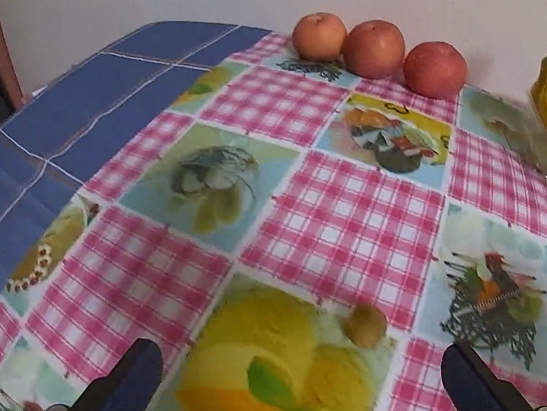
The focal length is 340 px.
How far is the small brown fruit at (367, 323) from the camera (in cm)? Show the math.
True size ≈ 2.3 cm
Endpoints: (352, 342), (379, 309)
Size in pixels = √((379 - 352)² + (342 - 309)²) = 43 px
Distance from the camera = focal length · true size / size in pixels = 340 · 2.3 / 43 = 18.2 cm
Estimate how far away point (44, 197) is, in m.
0.24
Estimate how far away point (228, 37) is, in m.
0.43
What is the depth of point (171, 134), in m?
0.29
